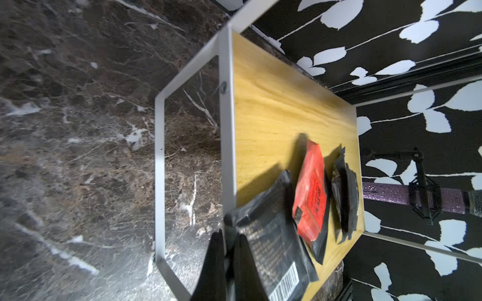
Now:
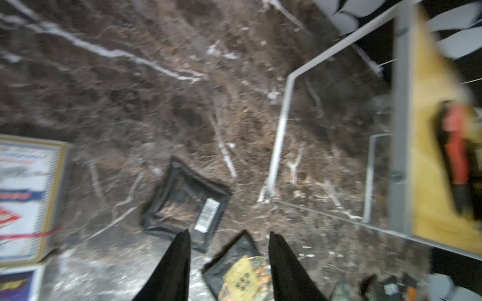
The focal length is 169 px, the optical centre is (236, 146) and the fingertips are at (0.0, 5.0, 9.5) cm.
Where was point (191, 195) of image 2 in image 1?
out of view
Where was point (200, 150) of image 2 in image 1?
[12, 282]
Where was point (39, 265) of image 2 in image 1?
out of view
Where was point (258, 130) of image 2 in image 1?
[122, 194]
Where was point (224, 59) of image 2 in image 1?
[12, 119]
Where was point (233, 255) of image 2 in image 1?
out of view
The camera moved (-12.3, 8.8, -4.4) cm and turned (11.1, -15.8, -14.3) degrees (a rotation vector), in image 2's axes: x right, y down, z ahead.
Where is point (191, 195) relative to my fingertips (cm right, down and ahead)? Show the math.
Match in image 1: out of view, so can't triangulate
Estimated depth ≈ 20.2 cm
Right of the camera ≈ -5.4 cm
Down from the camera ≈ 5.5 cm
From the fingertips = (right, down, depth) − fingertips = (-5.4, 5.5, 20.2) − (0.0, 5.0, 9.5) = (-5.4, 0.5, 10.7) cm
Is that point where the fingertips would close? no
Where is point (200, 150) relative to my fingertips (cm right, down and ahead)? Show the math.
Match in image 1: (12, 282)
Lens distortion: small
Without the rotation = (12, 282) rotated by (-11.1, 15.8, 14.3) degrees = (67, 244)
Parallax in x = 67 − 200 = -133 px
Pixels from centre = 67 − 236 = -169 px
Depth = (focal length × move right − pixels from centre × move ahead) ÷ parallax = (169 × (-12.3) − (-169) × (-4.4)) ÷ (-133) = (-2078.7 − 743.6) ÷ (-133) = -2822.3 ÷ (-133) = 21.2 cm
Right of the camera = (x − centre x) × depth ÷ focal length = (200 − 236) × 21.2 ÷ 169 = -4.5 cm
Down from the camera = (y − centre y) × depth ÷ focal length = (150 − 146) × 21.2 ÷ 169 = 0.5 cm
From the fingertips = (right, down, depth) − fingertips = (-4.5, 0.5, 21.2) − (0.0, 5.0, 9.5) = (-4.5, -4.5, 11.7) cm
Is that point where the fingertips would close? no
